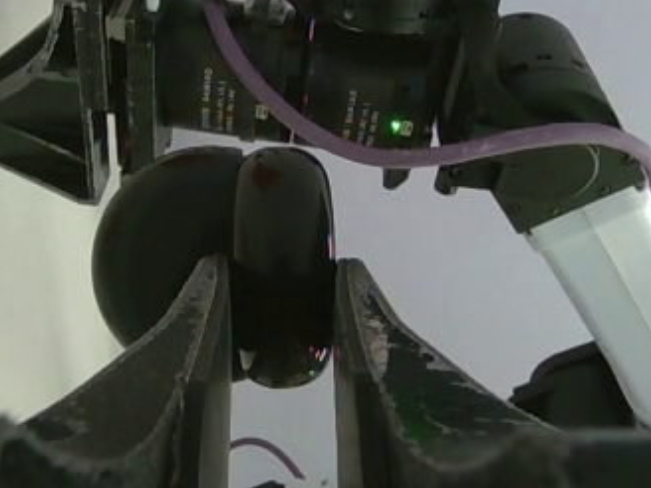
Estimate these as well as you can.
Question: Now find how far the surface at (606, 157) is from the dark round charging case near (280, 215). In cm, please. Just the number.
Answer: 20.8

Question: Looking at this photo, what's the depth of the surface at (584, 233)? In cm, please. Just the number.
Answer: 33.6

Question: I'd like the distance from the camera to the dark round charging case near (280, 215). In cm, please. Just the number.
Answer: 13.8

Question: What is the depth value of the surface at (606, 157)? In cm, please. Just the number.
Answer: 30.7

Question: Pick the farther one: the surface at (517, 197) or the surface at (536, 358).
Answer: surface at (536, 358)

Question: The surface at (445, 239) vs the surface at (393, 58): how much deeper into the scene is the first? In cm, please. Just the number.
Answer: 54.5

